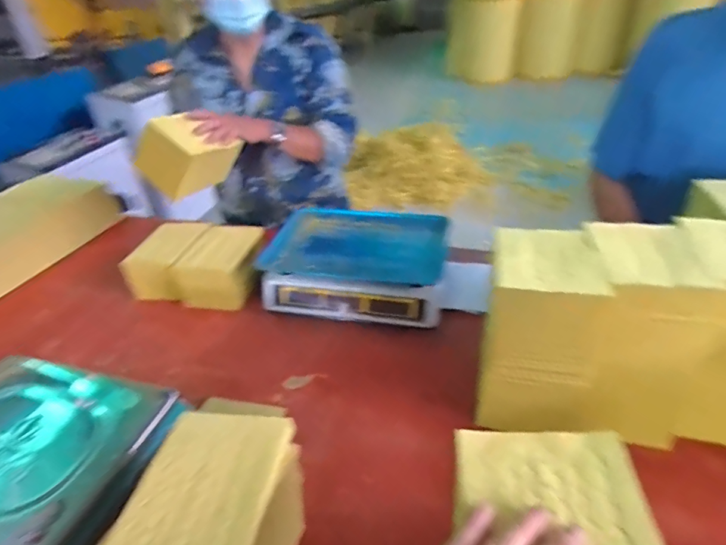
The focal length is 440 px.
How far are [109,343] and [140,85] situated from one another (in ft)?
5.48

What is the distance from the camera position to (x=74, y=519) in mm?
426

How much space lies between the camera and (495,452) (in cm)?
33.8

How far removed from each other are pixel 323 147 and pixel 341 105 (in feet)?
0.41

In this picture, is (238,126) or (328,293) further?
(238,126)

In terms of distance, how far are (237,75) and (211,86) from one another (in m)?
0.07

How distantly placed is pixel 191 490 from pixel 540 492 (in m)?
0.29

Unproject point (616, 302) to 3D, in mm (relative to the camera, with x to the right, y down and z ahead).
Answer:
(272, 32, 474)

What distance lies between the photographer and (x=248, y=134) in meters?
1.04

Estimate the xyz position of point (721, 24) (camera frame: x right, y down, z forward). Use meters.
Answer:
(0.576, -0.398, 0.707)

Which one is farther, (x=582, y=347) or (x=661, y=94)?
(x=661, y=94)

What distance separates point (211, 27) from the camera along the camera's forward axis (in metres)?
1.00

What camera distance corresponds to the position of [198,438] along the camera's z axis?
17.09 inches

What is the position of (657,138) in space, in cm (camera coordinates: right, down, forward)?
(54.0, -24.6, 80.8)

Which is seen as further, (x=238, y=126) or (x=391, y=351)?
(x=238, y=126)

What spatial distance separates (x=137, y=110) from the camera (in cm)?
210.6

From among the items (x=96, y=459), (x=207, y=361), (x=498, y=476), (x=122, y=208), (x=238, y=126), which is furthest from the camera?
(x=122, y=208)

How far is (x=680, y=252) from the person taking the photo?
53.2 centimetres

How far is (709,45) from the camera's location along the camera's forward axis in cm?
72.5

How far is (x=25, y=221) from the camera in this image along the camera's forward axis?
1058 mm

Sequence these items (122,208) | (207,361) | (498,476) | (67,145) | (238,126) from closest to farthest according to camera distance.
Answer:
(498,476), (207,361), (238,126), (122,208), (67,145)

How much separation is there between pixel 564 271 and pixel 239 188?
2.987 feet

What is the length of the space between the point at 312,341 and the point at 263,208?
0.56 m
